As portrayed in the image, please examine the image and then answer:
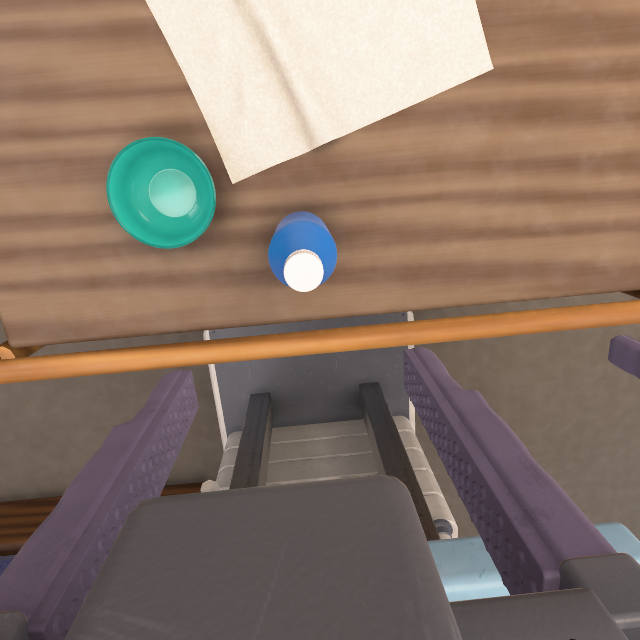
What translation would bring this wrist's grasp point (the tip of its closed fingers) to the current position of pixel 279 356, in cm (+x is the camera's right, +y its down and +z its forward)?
(-5.0, 2.9, 44.2)

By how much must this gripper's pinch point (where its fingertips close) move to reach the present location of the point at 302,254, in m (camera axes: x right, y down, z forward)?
(-0.007, -0.078, 0.190)

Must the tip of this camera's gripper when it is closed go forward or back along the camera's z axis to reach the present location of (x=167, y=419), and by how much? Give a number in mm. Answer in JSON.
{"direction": "back", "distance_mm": 34}

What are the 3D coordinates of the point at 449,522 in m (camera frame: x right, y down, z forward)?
(0.253, 0.396, 0.836)

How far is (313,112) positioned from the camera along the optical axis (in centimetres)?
50.7

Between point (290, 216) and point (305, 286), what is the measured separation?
0.565 ft

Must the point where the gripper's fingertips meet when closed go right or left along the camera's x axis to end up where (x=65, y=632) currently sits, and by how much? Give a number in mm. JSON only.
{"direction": "left", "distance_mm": 36}

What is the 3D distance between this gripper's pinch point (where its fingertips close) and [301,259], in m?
0.205

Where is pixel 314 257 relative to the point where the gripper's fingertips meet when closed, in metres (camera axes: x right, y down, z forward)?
(0.003, -0.075, 0.191)

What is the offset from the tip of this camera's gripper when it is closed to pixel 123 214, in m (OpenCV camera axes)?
(-0.226, -0.149, 0.343)

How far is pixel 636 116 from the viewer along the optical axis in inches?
21.36

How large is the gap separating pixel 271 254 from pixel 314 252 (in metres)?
0.056

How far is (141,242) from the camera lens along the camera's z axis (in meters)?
0.510

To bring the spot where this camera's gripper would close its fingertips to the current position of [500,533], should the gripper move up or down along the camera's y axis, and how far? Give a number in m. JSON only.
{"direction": "down", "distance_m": 0.020}

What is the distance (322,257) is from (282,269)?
1.58 inches

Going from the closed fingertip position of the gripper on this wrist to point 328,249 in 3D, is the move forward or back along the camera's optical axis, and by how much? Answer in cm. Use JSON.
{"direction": "forward", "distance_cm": 25.1}

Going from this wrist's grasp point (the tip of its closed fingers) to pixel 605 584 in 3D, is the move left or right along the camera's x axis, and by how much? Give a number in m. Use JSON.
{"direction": "right", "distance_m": 0.052}

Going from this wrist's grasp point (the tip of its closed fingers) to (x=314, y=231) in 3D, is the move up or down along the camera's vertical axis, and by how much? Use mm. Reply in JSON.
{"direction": "up", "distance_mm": 109}

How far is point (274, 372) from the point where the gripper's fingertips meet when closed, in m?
1.000

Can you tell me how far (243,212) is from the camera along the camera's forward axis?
0.557m
